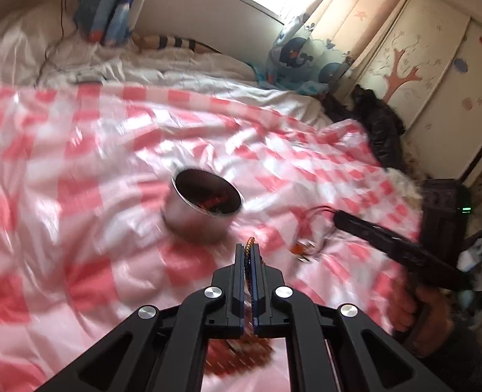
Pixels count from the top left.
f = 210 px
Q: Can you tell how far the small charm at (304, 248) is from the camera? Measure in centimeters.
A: It's 31.4cm away.
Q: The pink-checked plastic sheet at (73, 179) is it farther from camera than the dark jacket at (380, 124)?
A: no
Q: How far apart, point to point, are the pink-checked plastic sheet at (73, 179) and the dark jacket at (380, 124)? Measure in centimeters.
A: It's about 113.4cm.
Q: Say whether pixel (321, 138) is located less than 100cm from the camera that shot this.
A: yes
